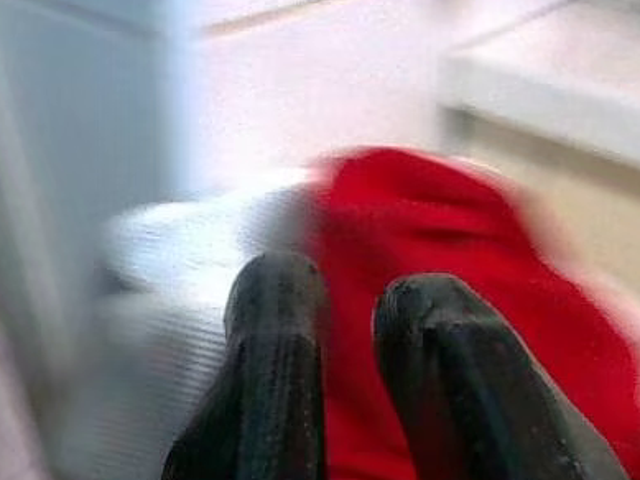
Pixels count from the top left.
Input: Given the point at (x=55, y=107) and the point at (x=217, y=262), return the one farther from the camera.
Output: The point at (x=55, y=107)
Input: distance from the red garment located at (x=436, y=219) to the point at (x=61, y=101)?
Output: 7.7 in
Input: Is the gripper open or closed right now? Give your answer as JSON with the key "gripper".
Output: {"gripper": "open"}
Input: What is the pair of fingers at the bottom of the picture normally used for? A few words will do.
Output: Grasping and picking things up
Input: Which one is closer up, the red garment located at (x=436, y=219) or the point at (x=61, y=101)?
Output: The red garment located at (x=436, y=219)
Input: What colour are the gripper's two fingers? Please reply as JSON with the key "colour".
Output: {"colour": "black"}
